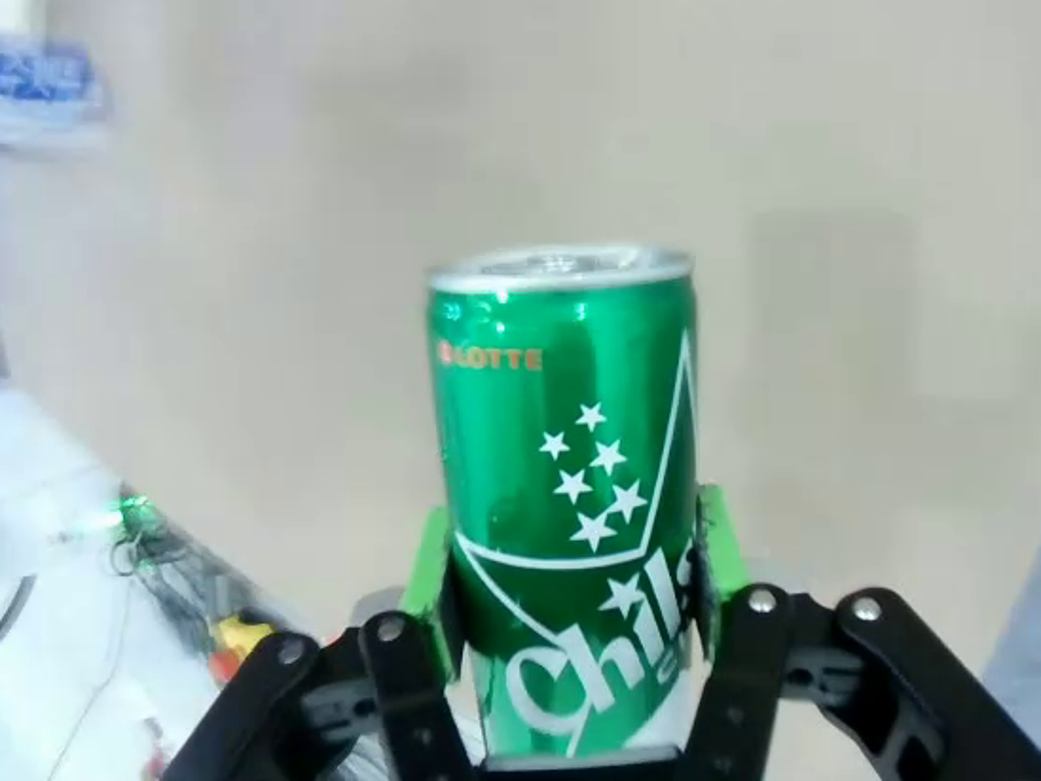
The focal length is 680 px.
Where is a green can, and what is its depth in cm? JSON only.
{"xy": [560, 347], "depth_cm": 10.7}
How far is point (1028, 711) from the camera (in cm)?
22.5
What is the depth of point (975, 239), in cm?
19.4
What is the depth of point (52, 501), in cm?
70.7
